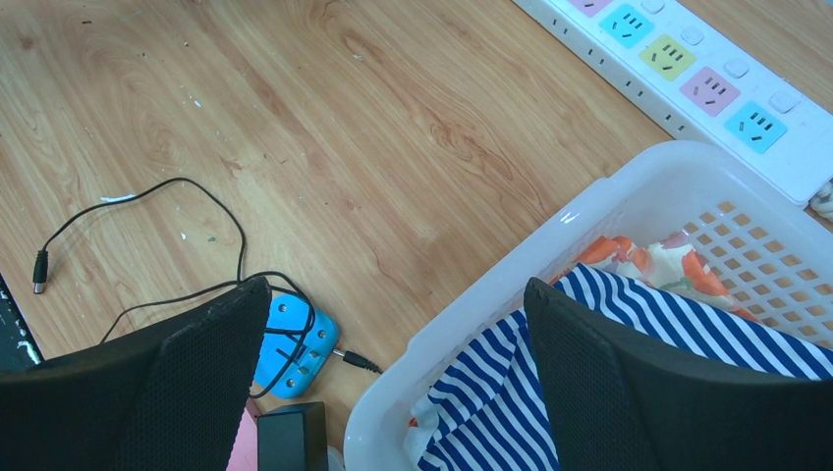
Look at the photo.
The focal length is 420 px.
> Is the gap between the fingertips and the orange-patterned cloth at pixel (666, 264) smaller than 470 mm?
Yes.
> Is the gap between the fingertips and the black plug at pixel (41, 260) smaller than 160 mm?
No.
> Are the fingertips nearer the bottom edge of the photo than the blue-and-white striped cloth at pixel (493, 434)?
No.
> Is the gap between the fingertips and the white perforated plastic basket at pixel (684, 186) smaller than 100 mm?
No.
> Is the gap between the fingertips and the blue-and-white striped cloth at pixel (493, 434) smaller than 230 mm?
Yes.
